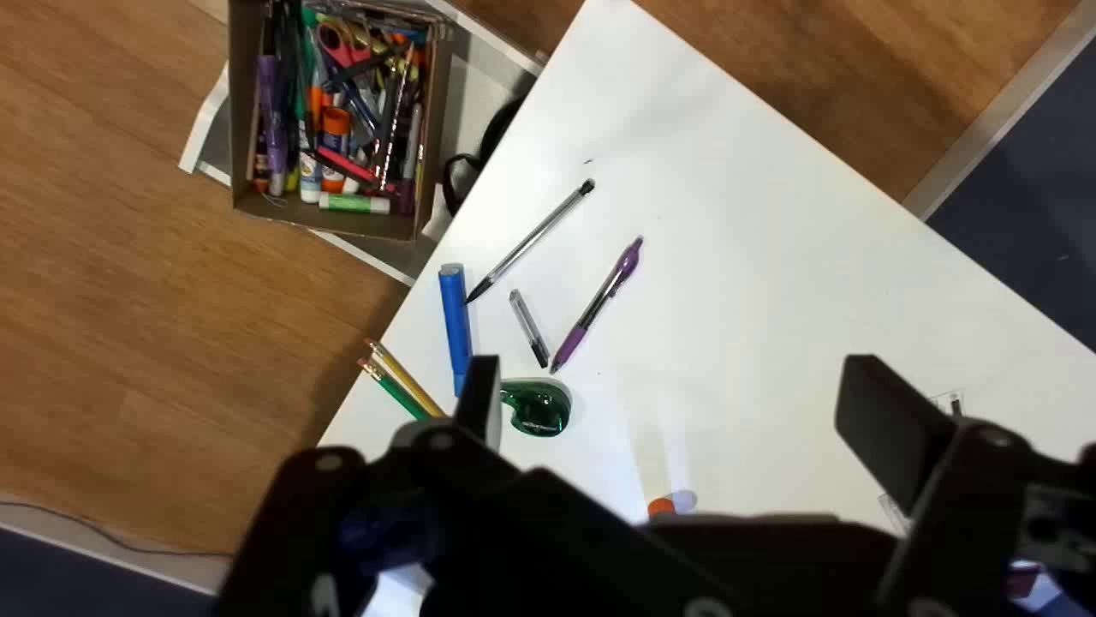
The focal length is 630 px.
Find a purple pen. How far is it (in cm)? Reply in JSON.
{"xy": [629, 258], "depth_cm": 50.1}
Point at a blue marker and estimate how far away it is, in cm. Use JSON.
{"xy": [450, 275], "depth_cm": 49.9}
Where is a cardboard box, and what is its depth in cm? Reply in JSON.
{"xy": [394, 228], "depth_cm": 73.2}
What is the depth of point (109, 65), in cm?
116.6
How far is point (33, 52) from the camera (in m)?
1.153
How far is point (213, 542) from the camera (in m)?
1.621
